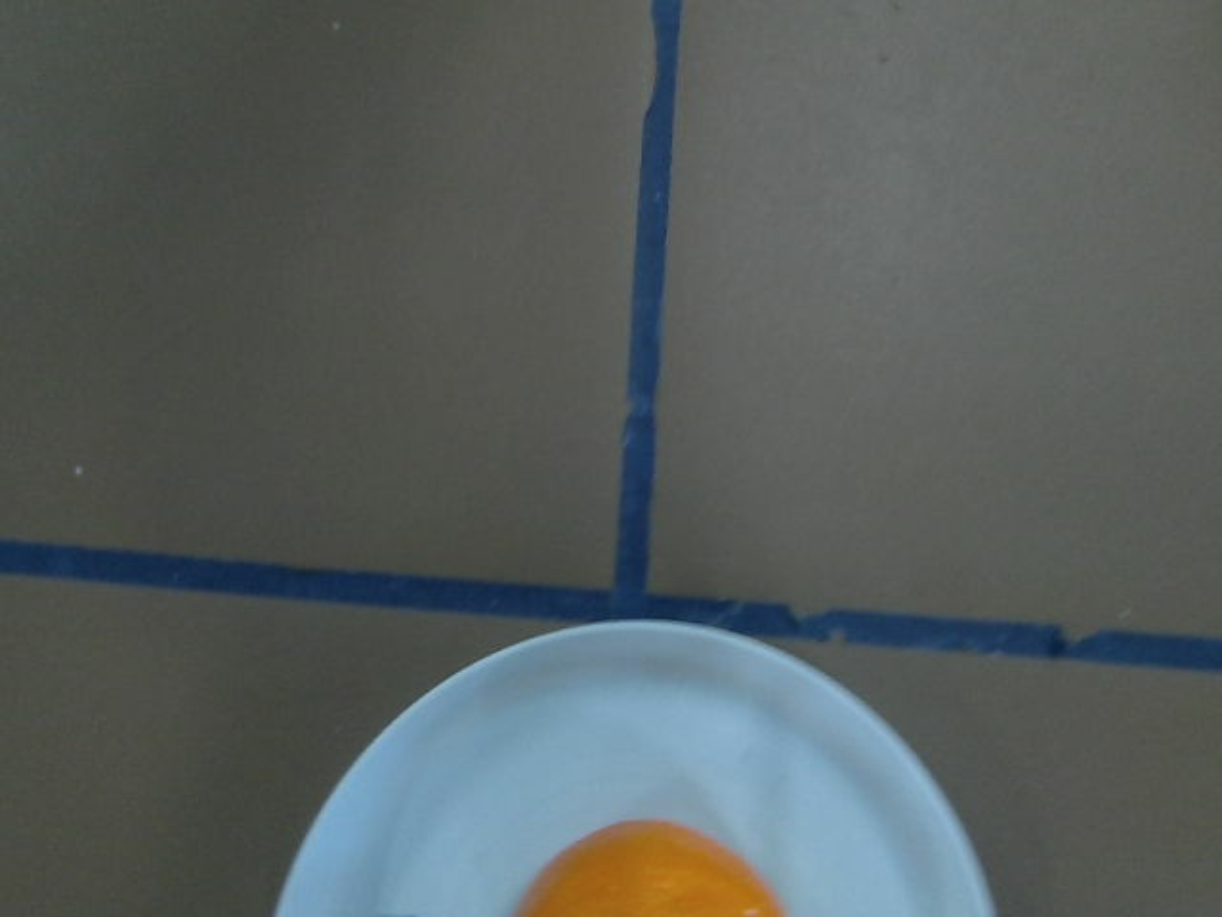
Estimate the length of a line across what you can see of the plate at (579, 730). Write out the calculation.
True size ≈ 15.1 cm
Opposite edges: (352, 768), (923, 768)
Apparent size = 923 − 352 = 571 px
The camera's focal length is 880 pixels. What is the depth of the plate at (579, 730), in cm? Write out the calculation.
Distance from the camera = focal length × true size ÷ apparent size = 880 × 15.1 ÷ 571 = 23.3 cm
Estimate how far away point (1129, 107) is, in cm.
29.6
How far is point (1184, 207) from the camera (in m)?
0.289
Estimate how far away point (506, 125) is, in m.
0.293
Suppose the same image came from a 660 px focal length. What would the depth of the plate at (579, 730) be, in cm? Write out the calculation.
Distance from the camera = focal length × true size ÷ apparent size = 660 × 15.1 ÷ 571 = 17.5 cm
